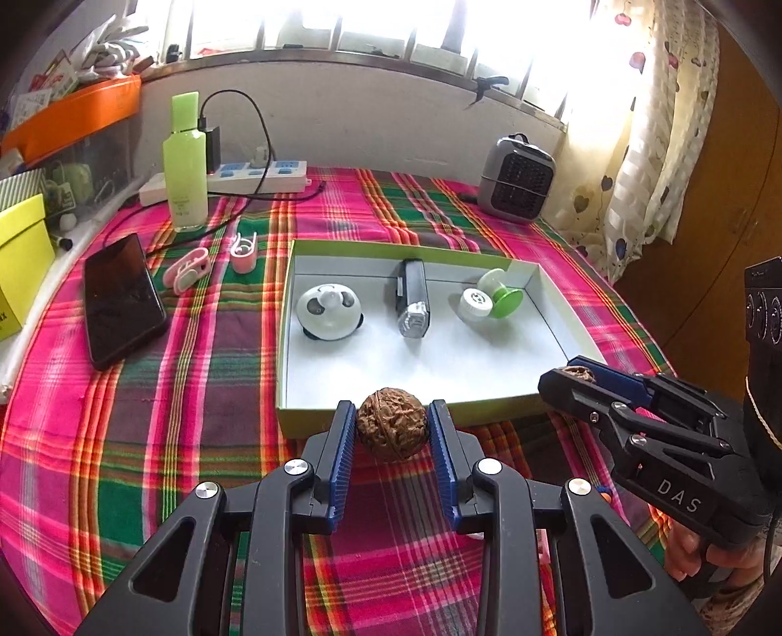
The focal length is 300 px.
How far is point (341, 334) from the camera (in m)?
0.20
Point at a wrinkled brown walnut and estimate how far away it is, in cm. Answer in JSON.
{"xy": [392, 418], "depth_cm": 11.0}
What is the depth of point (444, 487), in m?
0.08
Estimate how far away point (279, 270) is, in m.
0.24
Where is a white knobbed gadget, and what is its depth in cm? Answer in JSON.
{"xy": [327, 310], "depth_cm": 19.8}
